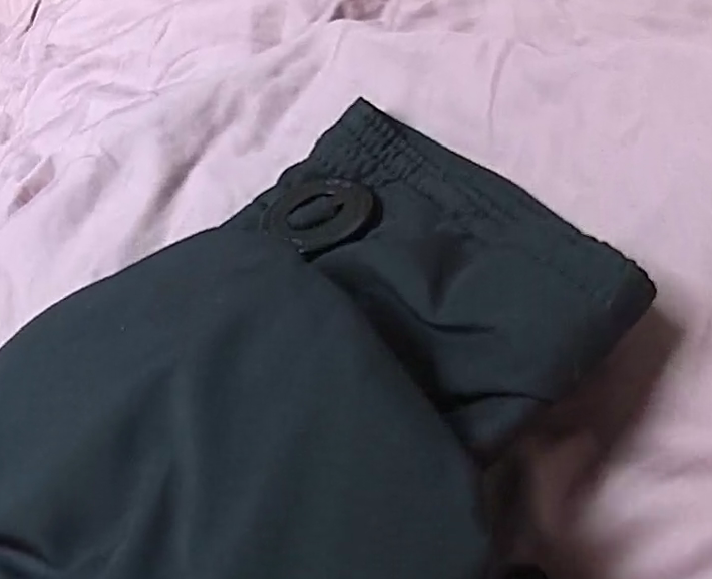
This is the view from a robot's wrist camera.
Find which of the point at column 612, row 298 and the point at column 620, row 97 lies farther from the camera.
The point at column 620, row 97
Find which of the point at column 38, row 535 and the point at column 599, row 105 lies farther from the camera.
The point at column 599, row 105
In this picture, how far from the camera is the point at column 208, row 283?
11.0 cm
Distance from camera to the point at column 231, row 438: does it exceed 20 cm? (yes/no)
No
Find the distance between the point at column 38, row 535 and the point at column 208, row 283.
5.5 cm
Say the depth of the point at column 200, row 310.
10.6 cm
If you measured straight from the point at column 620, row 97 to the point at column 612, row 298 with a ruler, what would you get?
5.7 cm
